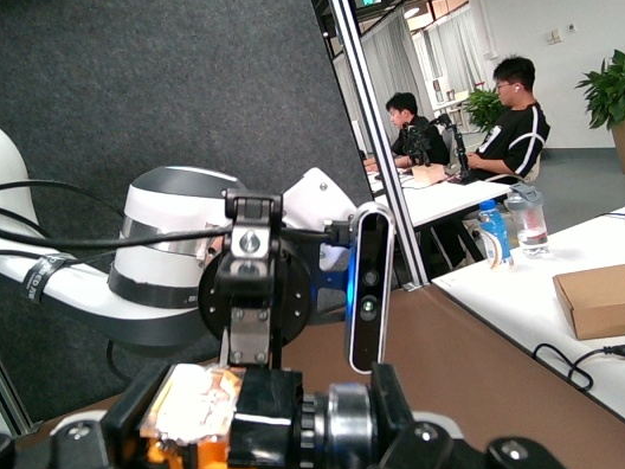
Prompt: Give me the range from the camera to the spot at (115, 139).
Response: The spot at (115, 139) sits about 121.4 cm away.

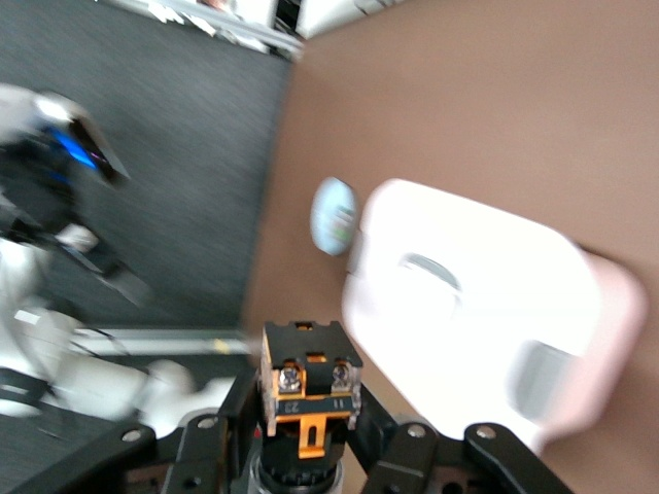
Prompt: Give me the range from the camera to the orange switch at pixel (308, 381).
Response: The orange switch at pixel (308, 381) sits about 11.9 cm away.

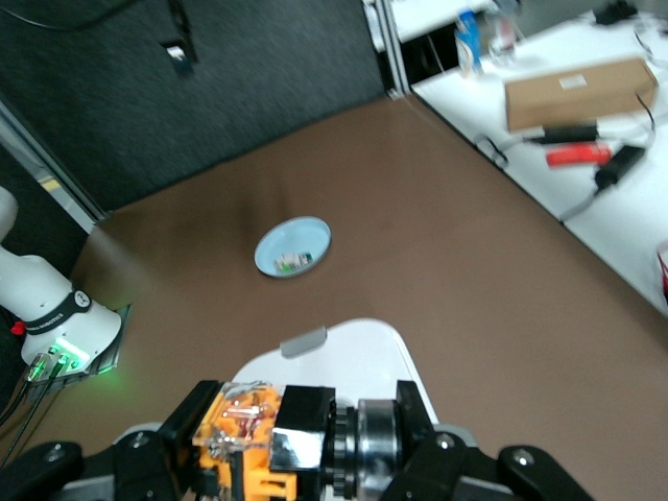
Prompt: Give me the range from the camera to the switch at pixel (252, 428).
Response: The switch at pixel (252, 428) sits about 12.9 cm away.

